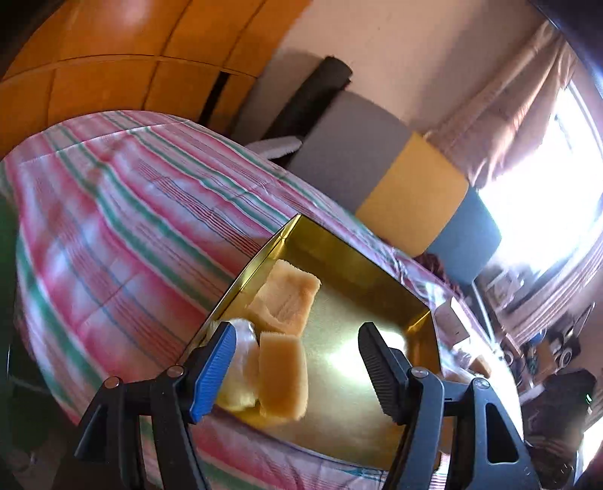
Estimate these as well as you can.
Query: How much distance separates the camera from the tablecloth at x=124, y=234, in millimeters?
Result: 214 mm.
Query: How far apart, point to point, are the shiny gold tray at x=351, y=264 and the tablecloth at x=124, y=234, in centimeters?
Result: 31.6 cm.
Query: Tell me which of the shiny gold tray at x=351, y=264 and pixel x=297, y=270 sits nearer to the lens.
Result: Pixel x=297, y=270.
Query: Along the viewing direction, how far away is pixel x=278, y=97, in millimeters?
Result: 1061 mm.
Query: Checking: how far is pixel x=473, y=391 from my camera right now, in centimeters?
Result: 5.7 cm.
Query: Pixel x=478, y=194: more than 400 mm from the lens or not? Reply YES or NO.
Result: YES.
